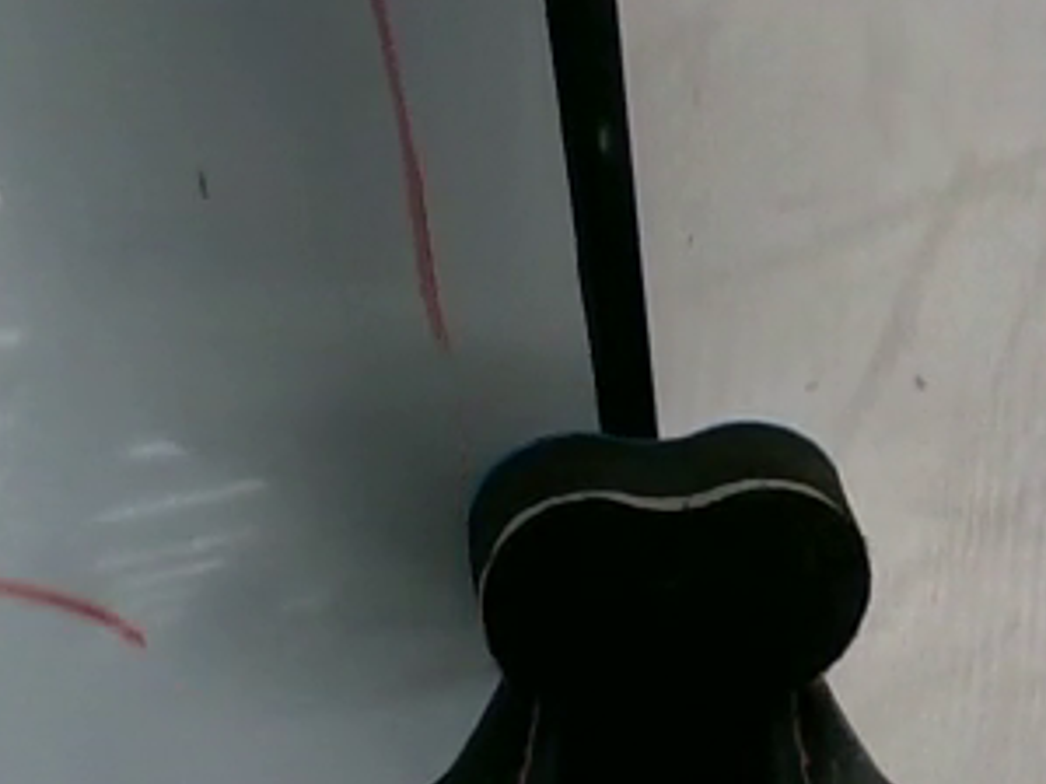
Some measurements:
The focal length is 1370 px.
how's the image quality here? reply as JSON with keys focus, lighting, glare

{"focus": "soft, a bit blurry", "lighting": "dim, with the foreground object nearly black", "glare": "some bright streaks at lower left"}

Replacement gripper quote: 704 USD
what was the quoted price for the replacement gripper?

The replacement gripper was quoted at 704 USD.

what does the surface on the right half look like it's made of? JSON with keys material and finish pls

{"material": "looks like pale wood or a wood-grain laminate", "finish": "light with faint grain and scuffs"}

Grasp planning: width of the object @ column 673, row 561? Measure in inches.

1 in

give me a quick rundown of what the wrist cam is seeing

A glossy grey-white surface with red strokes fills the left side, and a black strip separates it from a pale, lightly scuffed surface on the right. A dark, rounded two-lobed object with a thin light line around it sits at the bottom, covering the lower end of the strip.

